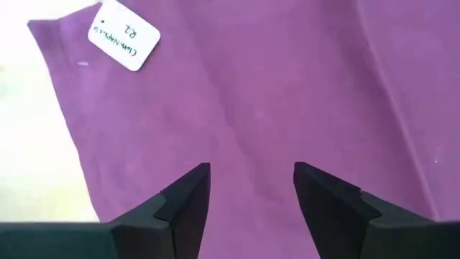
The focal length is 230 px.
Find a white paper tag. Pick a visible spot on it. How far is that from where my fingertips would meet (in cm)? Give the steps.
Where the fingertips would meet: at (253, 172), depth ≈ 11.0 cm
White paper tag: at (123, 36), depth ≈ 17.2 cm
Forward = object depth - fingertip depth = 17.2 - 11.0 = 6.2 cm
Right of the fingertips ≈ -9.0 cm
Down from the fingertips ≈ -9.0 cm
Distance = √(forward² + right² + down²) = √(6.2² + (-9.0)² + (-9.0)²) = 14.2 cm
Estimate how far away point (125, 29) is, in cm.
17.2
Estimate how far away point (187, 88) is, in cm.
16.9
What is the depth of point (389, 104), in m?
0.16
